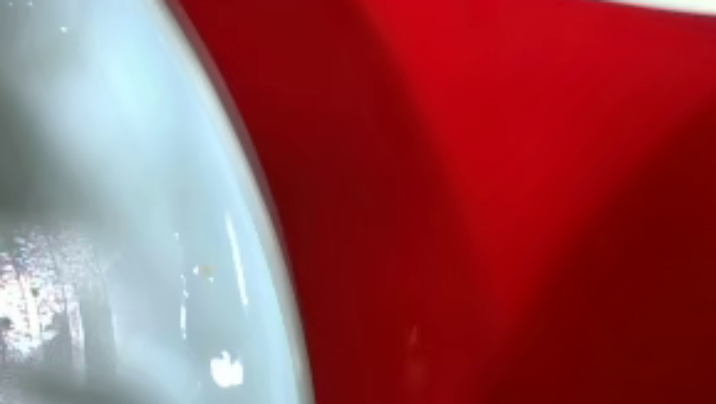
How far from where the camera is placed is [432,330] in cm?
10.3

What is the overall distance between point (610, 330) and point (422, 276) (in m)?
0.023

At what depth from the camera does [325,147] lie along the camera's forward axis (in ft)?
0.313

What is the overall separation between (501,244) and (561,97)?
0.019m

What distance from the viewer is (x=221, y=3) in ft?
0.293

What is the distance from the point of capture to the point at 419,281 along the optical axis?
0.101 metres

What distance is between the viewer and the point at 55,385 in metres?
0.109

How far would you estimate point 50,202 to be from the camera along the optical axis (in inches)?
3.95

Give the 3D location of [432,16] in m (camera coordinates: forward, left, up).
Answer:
(0.089, -0.008, 0.021)

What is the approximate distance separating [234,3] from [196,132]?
0.015 m

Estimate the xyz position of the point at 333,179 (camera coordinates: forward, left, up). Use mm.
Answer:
(97, 3, 3)

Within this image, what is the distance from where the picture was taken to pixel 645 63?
0.086m

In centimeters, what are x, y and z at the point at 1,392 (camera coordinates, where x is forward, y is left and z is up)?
(11.2, 5.1, -2.7)

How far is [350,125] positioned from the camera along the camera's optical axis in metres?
0.094

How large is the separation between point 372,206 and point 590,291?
27 mm

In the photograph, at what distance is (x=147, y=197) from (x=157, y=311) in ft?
0.049

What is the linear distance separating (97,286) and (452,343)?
0.150 ft

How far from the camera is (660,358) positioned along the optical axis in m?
0.097
